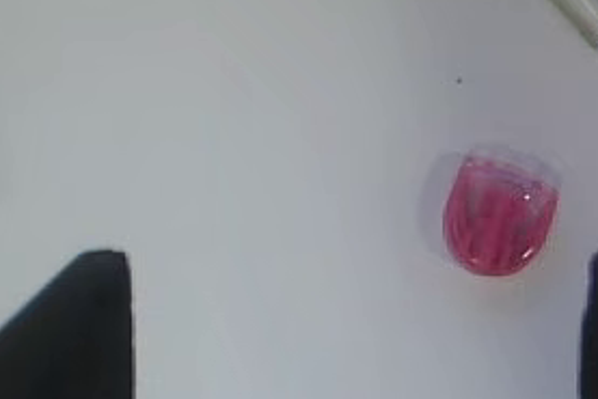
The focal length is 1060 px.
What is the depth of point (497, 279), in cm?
39.1
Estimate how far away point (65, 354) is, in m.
0.093
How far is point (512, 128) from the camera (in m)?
0.403
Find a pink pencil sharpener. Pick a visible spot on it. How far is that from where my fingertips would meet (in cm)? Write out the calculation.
Where the fingertips would meet: pixel (358, 323), depth: about 12.0 cm
Pink pencil sharpener: pixel (501, 203), depth: about 38.3 cm
Ahead = object depth - fingertip depth = 38.3 - 12.0 = 26.3 cm
Right of the fingertips: about 5.7 cm
Down from the fingertips: about 2.6 cm
Straight-line distance = sqrt(ahead^2 + right^2 + down^2) = sqrt(26.3^2 + 5.7^2 + 2.6^2) = 27.0 cm
